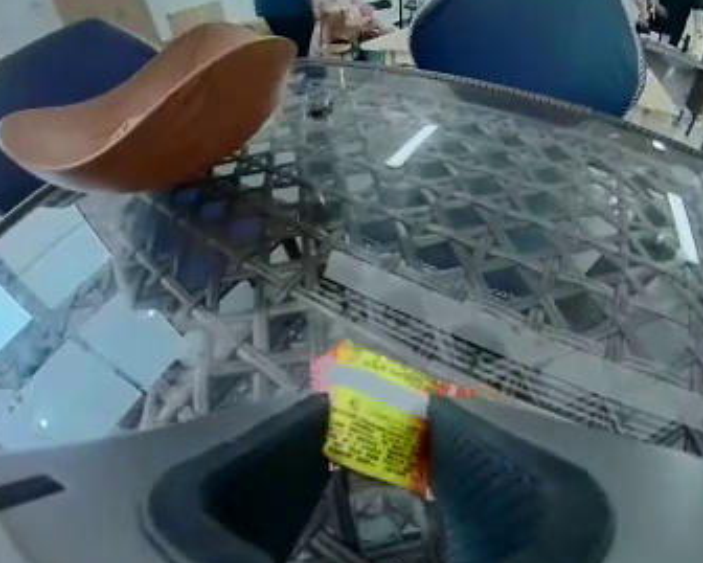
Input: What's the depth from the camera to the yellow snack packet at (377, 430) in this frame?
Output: It's roughly 0.112 m from the lens.
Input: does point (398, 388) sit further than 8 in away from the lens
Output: Nope
